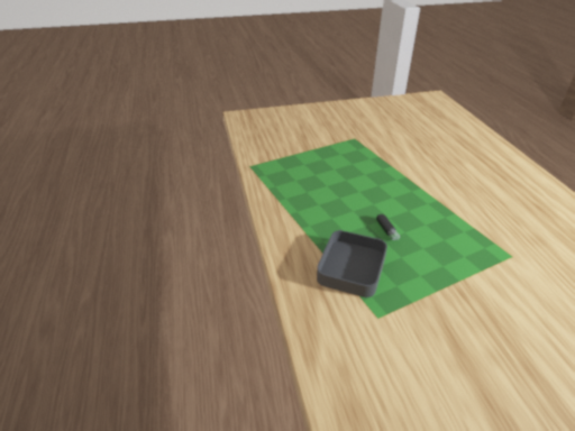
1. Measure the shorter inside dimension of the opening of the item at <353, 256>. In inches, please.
3.1
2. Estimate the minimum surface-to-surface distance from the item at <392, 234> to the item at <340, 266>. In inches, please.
1.1
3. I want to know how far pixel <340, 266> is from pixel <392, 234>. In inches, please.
4.1
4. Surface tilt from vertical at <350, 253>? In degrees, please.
90
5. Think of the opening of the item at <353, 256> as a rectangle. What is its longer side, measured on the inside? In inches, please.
3.7
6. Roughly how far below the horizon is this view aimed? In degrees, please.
38
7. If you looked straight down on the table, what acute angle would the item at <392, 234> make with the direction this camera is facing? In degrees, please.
17
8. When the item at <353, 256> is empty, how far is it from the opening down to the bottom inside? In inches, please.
0.8
